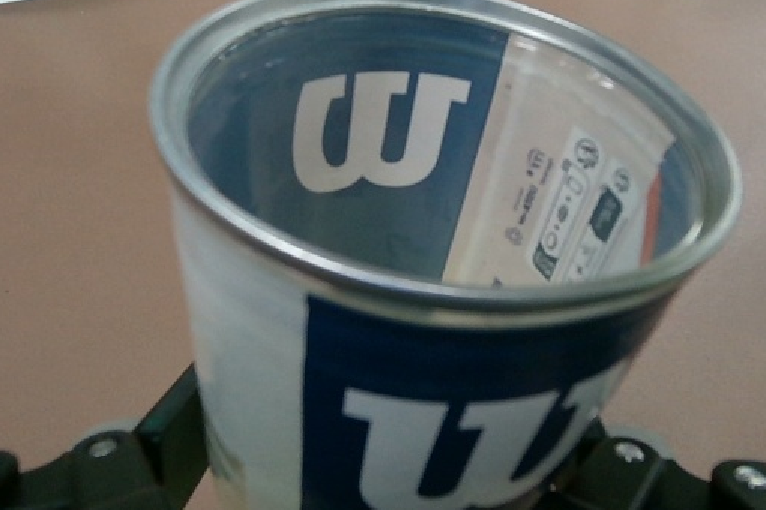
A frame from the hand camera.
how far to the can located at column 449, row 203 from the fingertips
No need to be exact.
approx 6 centimeters
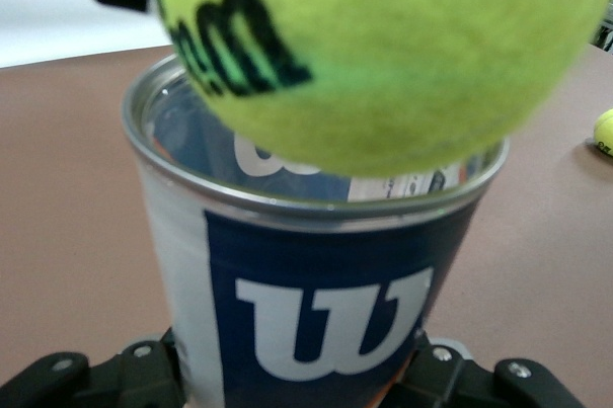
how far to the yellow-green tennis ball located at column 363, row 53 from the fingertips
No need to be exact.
approx 14 centimeters
